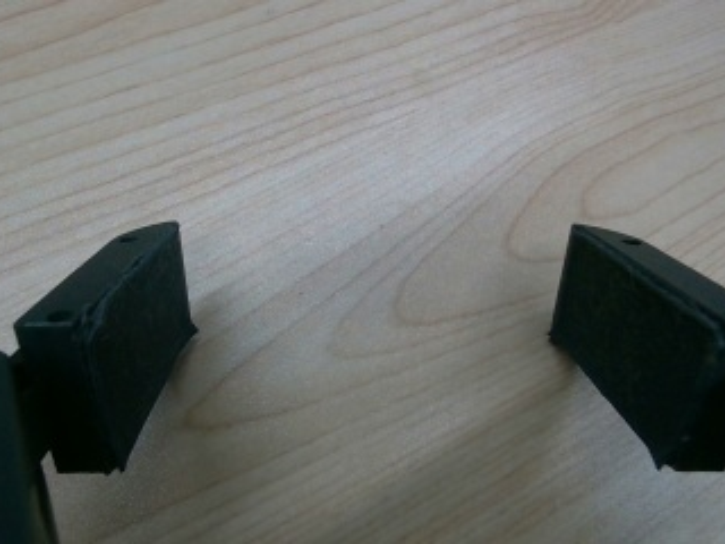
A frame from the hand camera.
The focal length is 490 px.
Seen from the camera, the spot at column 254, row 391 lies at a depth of 3.8 in.
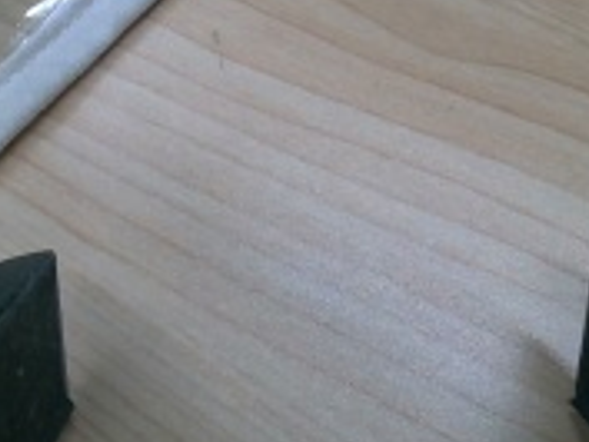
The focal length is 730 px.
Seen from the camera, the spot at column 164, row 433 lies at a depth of 4.2 in.
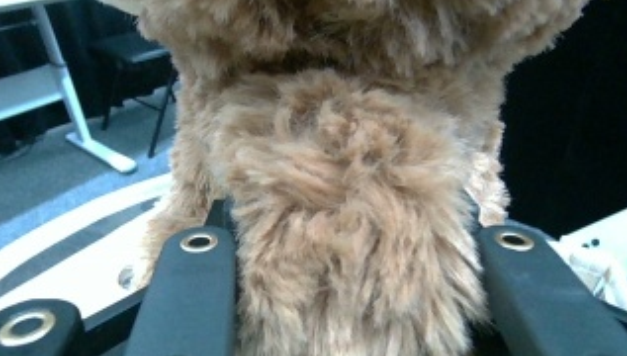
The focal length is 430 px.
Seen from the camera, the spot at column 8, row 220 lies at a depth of 62.0 in.
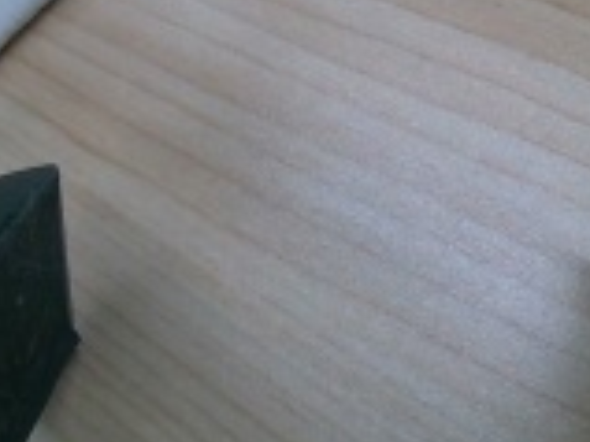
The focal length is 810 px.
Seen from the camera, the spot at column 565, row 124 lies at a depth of 4.9 in.
